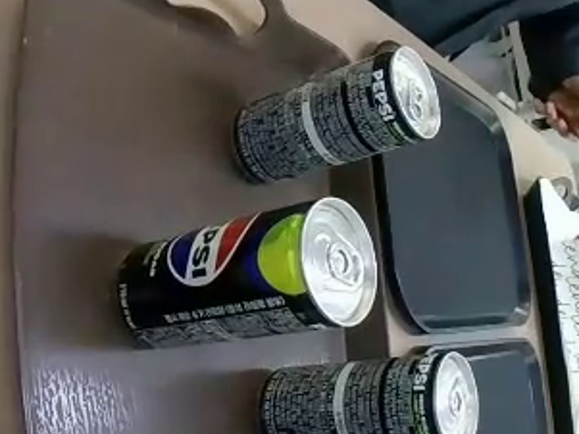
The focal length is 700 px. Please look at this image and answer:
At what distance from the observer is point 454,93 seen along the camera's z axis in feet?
2.359

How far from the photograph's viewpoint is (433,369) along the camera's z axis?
0.320 meters

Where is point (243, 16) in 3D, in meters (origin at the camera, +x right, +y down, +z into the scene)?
(-0.033, -0.133, 0.453)

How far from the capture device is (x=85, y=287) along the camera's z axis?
32.0cm

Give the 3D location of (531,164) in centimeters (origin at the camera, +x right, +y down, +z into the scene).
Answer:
(33.6, -7.8, 93.3)

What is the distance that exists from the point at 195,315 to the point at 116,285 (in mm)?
61

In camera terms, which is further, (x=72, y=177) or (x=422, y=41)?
(x=422, y=41)

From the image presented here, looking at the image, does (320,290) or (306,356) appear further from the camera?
(306,356)

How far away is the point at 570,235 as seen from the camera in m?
0.900

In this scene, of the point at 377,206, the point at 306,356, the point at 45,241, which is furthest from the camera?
the point at 377,206

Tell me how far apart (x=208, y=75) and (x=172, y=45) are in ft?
0.105

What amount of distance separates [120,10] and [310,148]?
0.435 ft

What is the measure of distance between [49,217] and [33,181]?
1.8cm

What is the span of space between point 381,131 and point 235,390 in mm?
163

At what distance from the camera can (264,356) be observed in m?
0.406

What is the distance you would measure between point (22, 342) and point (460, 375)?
21.1cm

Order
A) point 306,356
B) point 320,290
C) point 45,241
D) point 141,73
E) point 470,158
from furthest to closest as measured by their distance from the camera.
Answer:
point 470,158
point 306,356
point 141,73
point 45,241
point 320,290

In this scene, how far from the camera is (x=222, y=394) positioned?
37.3 cm

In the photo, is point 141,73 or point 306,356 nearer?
point 141,73

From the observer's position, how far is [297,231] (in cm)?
25.7

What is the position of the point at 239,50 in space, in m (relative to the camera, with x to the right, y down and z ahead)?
(-0.034, -0.108, 0.446)

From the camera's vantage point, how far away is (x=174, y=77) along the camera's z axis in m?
0.395

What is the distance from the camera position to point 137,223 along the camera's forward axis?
35.3cm
